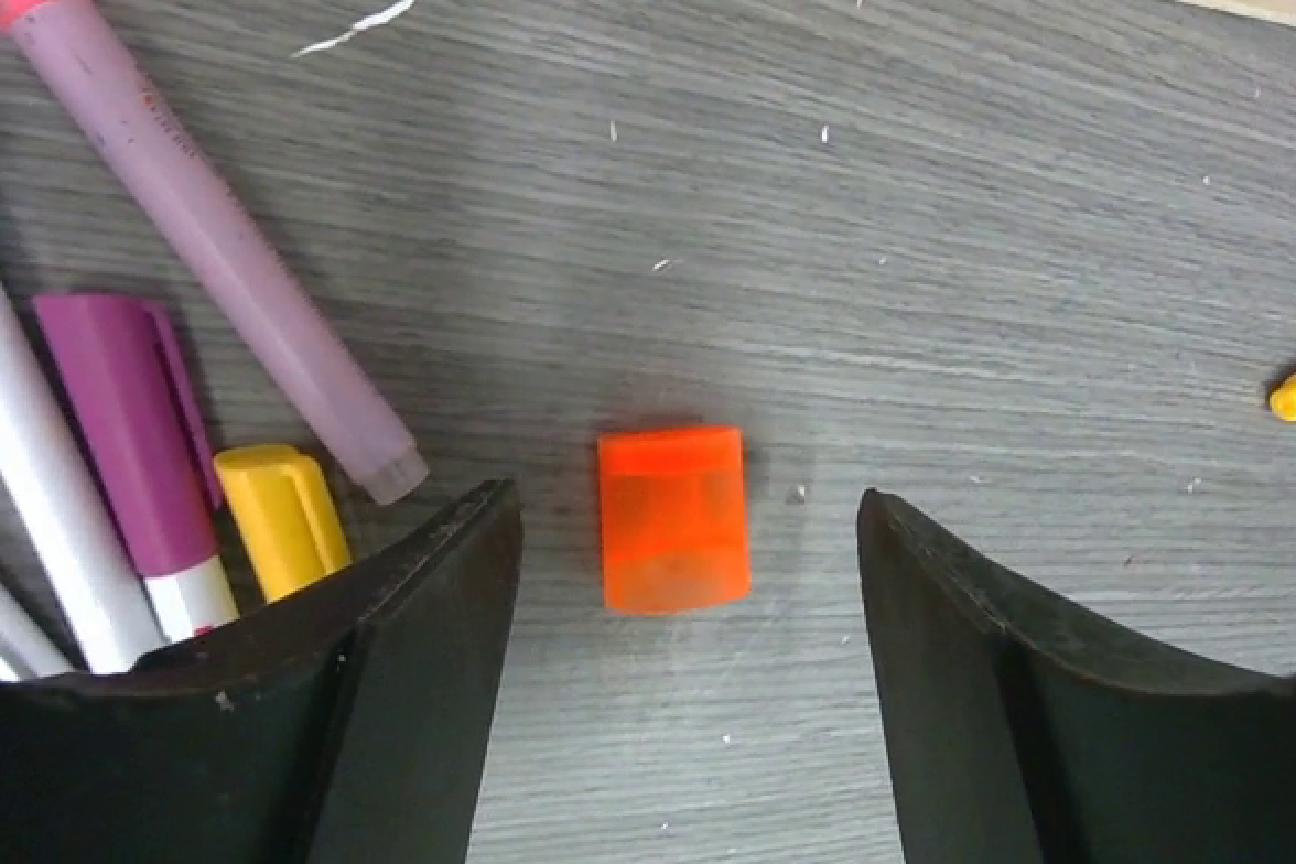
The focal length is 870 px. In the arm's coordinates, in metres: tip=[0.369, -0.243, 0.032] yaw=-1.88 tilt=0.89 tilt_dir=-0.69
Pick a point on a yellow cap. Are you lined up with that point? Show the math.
Yellow cap: pixel (274, 488)
Going straight down, the gripper lands at: (684, 505)
Error right in the image ~ -0.065 m
Error up in the image ~ 0.006 m
Image right, in the arm's axes = (cos(yaw), sin(yaw)) = (cos(-1.88), sin(-1.88)) = (-0.304, -0.953)
Image up, in the arm's axes = (-sin(yaw), cos(yaw)) = (0.953, -0.304)
Move = error right * image right + error up * image up = -0.065 * (-0.304, -0.953) + 0.006 * (0.953, -0.304) = (0.025, 0.060) m
New position = tip + move = (0.369, -0.243) + (0.025, 0.060) = (0.394, -0.183) m
Distance to move = sqrt(0.025**2 + 0.060**2) = 0.065 m
Lined up (within 0.02 m)? 0.065 >= 0.02, so no
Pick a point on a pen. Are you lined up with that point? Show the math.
Pen: pixel (45, 7)
Going straight down, the gripper lands at: (684, 505)
Error right in the image ~ -0.090 m
Error up in the image ~ 0.070 m
Image right, in the arm's axes = (cos(yaw), sin(yaw)) = (cos(-1.88), sin(-1.88)) = (-0.304, -0.953)
Image up, in the arm's axes = (-sin(yaw), cos(yaw)) = (0.953, -0.304)
Move = error right * image right + error up * image up = -0.090 * (-0.304, -0.953) + 0.070 * (0.953, -0.304) = (0.094, 0.064) m
New position = tip + move = (0.369, -0.243) + (0.094, 0.064) = (0.463, -0.179) m
Distance to move = sqrt(0.094**2 + 0.064**2) = 0.114 m
Lined up (within 0.02 m)? 0.114 >= 0.02, so no
